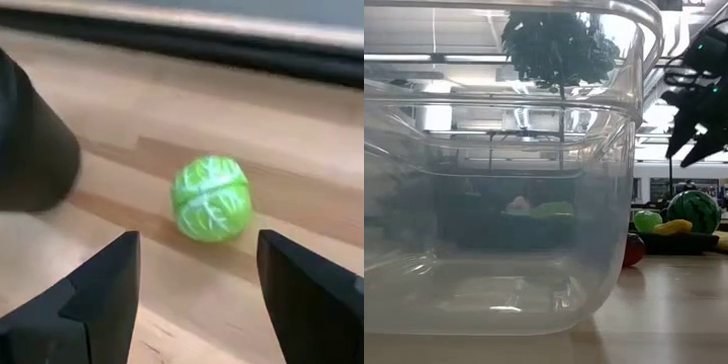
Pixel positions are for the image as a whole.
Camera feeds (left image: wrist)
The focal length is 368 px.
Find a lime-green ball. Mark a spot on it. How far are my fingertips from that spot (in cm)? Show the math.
Where the fingertips would meet: at (204, 245), depth ≈ 10.9 cm
Lime-green ball: at (214, 198), depth ≈ 21.3 cm
Ahead = object depth - fingertip depth = 21.3 - 10.9 = 10.4 cm
Right of the fingertips ≈ 1.6 cm
Down from the fingertips ≈ -0.9 cm
Distance = √(ahead² + right² + down²) = √(10.4² + 1.6² + (-0.9)²) = 10.6 cm
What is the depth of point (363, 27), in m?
0.252
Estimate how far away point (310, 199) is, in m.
0.232
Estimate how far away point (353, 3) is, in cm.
25.9
